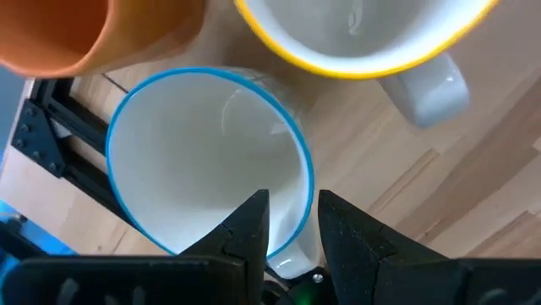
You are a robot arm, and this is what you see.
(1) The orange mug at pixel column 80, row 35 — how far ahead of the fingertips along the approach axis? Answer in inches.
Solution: I'd say 3.1 inches.
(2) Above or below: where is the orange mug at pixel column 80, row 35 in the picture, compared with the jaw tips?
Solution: The orange mug at pixel column 80, row 35 appears above the jaw tips in the picture.
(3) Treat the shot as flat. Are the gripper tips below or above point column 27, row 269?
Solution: In the shot, the gripper tips are above point column 27, row 269.
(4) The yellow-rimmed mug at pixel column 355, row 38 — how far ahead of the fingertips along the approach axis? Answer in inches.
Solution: I'd say 3.7 inches.
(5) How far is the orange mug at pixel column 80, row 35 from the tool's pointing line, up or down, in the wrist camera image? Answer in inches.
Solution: Estimate: 2.6 inches up.
